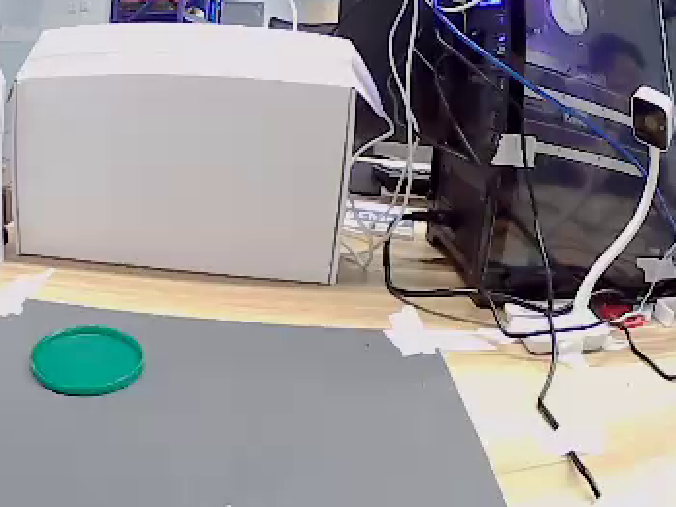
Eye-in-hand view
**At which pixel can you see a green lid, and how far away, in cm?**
x=84, y=358, 35.3 centimeters

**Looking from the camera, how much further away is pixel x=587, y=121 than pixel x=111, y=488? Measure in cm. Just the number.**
22.9

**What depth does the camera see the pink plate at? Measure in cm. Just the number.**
not found

